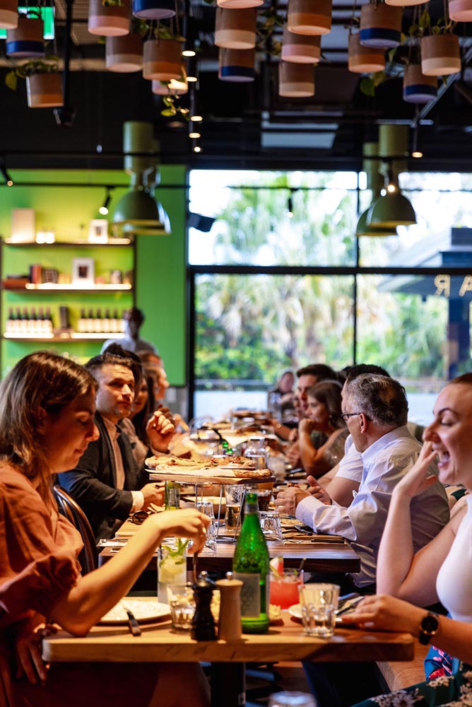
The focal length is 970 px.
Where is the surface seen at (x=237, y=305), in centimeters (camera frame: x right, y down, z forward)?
(1, -60, 1214)

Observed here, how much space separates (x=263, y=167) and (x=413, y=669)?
953cm

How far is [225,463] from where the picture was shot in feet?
14.7

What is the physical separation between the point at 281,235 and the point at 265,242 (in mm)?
223

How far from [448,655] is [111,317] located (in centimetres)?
895

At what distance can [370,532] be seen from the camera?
11.7ft

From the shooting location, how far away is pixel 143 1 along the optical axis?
182 inches

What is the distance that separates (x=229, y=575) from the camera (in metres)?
2.32

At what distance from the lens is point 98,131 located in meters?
11.5

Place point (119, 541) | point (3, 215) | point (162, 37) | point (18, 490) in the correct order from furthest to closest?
1. point (3, 215)
2. point (162, 37)
3. point (119, 541)
4. point (18, 490)

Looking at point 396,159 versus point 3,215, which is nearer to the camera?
point 396,159

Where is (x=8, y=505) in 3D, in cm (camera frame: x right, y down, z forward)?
(-54, 36, 229)

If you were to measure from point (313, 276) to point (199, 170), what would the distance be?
1.93m

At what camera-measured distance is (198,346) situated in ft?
39.7

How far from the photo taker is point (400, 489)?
2.60 meters

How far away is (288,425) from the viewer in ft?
31.2

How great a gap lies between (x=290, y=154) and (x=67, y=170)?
2.74 meters

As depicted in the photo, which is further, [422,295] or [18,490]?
[422,295]

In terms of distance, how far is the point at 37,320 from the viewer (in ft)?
37.0

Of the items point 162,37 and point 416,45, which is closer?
point 162,37

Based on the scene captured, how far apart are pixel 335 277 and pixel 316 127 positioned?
183cm

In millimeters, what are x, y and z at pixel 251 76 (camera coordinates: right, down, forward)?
(87, -1577, 5543)

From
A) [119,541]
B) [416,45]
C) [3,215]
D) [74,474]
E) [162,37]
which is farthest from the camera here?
[3,215]
